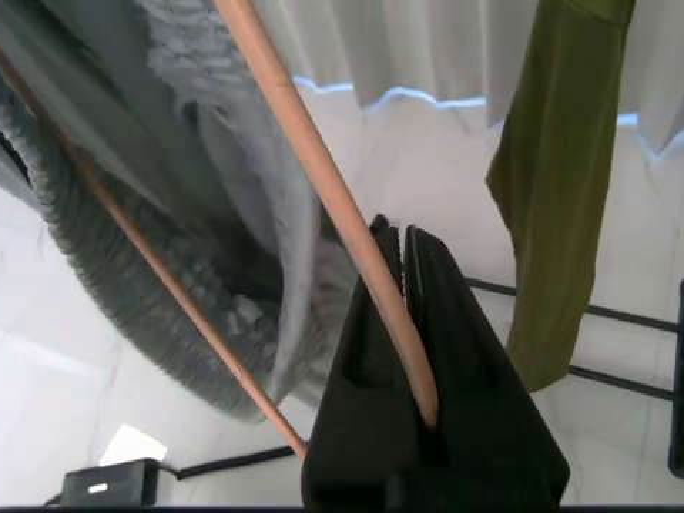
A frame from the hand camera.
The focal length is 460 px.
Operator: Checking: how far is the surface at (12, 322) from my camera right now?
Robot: 1395mm.
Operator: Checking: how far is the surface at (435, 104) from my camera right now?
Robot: 1442mm.
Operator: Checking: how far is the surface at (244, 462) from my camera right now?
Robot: 1015mm.
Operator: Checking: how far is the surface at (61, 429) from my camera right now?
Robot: 1172mm.
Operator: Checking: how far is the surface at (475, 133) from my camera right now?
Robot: 1345mm.
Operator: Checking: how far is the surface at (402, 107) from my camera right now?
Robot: 1474mm.
